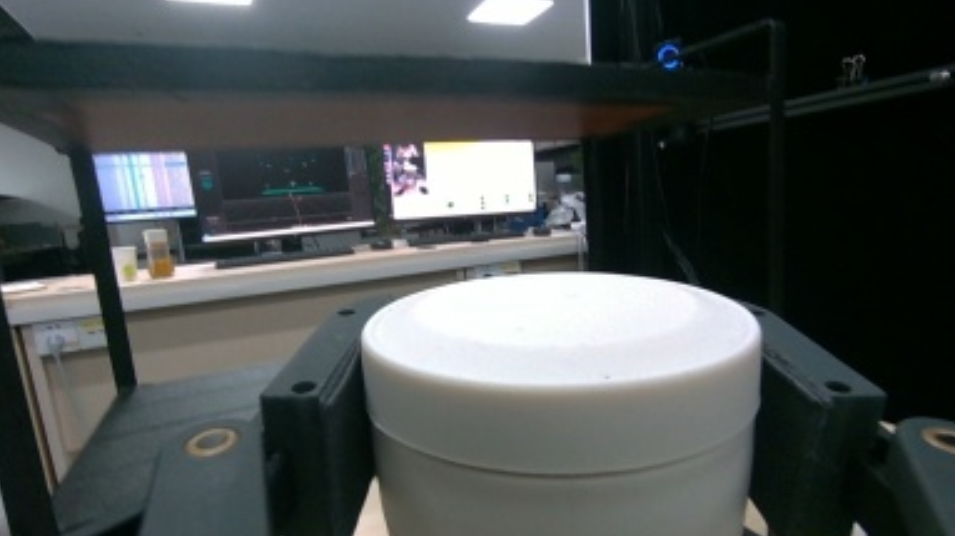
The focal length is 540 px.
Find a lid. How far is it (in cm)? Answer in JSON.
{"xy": [562, 370], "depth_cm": 6.4}
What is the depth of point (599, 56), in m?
1.388
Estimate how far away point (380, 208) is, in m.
1.817
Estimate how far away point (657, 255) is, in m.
1.442
